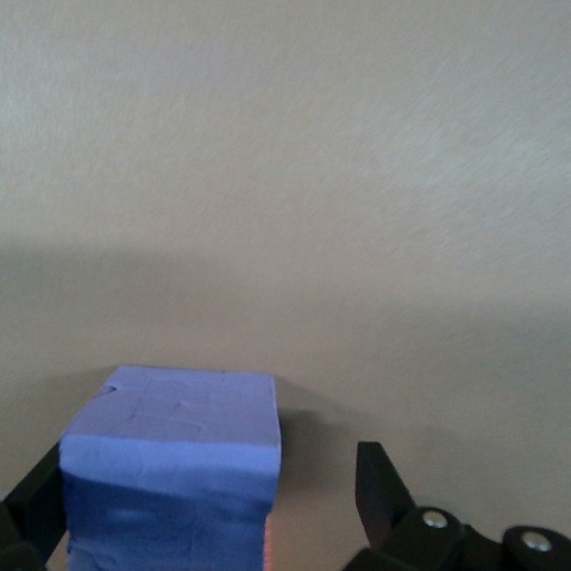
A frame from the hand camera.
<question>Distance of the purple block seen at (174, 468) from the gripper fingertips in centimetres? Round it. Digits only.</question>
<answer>5</answer>
